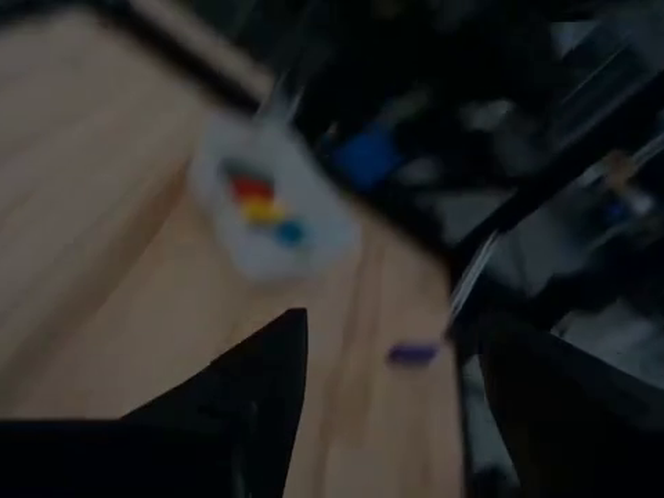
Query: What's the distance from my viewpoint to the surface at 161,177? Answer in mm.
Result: About 538 millimetres
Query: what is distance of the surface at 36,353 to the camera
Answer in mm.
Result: About 343 millimetres
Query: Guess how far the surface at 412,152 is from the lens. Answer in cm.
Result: About 30.5 centimetres
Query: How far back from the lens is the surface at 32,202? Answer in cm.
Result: About 41.7 centimetres
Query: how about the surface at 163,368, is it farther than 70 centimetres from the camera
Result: No
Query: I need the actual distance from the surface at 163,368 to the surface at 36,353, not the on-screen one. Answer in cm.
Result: About 9.5 centimetres
